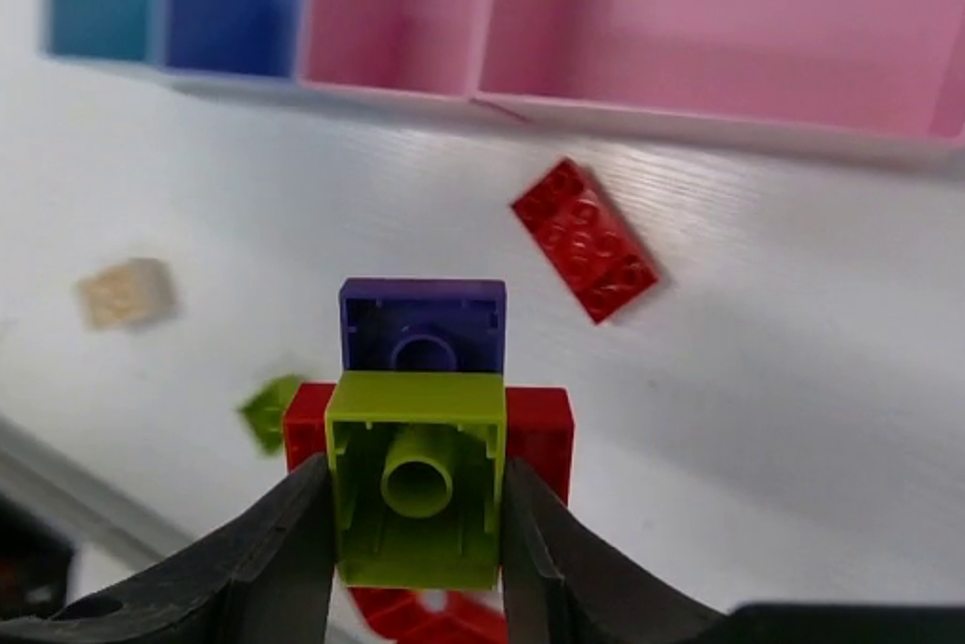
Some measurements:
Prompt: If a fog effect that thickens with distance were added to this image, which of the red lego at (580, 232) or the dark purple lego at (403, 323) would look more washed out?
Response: the red lego

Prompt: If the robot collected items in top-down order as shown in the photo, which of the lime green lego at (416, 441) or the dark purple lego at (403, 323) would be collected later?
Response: the lime green lego

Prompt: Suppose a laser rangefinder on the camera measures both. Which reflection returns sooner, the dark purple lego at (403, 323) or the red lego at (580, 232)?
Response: the dark purple lego

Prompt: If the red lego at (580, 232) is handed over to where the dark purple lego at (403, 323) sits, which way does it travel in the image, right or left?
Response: left

